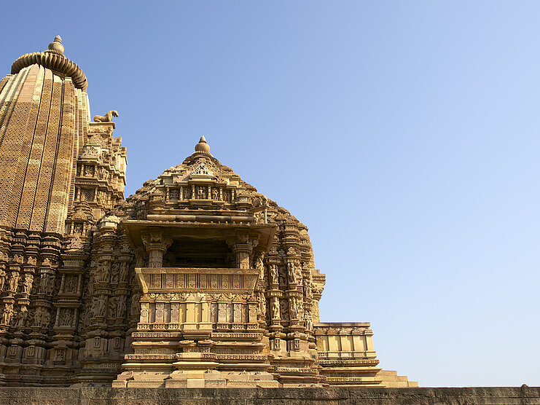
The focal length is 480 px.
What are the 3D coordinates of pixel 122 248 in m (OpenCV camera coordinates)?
(-6.47, 2.03, 20.51)

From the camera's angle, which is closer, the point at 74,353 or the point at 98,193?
the point at 74,353

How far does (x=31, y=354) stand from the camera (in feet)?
62.7

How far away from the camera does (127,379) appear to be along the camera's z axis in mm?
13542

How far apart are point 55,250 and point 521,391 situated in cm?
1928

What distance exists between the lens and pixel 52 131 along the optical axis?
26065 millimetres

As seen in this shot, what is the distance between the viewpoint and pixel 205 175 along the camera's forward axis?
62.9 feet

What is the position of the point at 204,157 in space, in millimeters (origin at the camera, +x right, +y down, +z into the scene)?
(-2990, -2023, 21476)

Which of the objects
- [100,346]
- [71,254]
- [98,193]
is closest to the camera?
[100,346]

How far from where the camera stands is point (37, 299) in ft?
66.4

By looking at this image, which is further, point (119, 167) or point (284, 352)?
point (119, 167)

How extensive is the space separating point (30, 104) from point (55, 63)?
20.1 feet

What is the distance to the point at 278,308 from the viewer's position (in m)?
19.6

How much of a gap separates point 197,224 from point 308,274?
26.1 ft

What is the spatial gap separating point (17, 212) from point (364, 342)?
17327 mm

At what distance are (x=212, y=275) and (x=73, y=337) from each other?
26.9 ft

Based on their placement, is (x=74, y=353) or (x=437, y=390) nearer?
(x=437, y=390)

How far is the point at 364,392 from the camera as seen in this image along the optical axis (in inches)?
336

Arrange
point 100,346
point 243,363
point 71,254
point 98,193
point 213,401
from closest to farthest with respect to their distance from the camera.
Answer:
point 213,401
point 243,363
point 100,346
point 71,254
point 98,193

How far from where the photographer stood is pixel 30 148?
25.0 meters

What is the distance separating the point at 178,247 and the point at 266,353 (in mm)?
5554

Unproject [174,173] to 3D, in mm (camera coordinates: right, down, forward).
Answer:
(-3998, -1194, 19706)

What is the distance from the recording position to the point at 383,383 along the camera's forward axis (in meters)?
20.3
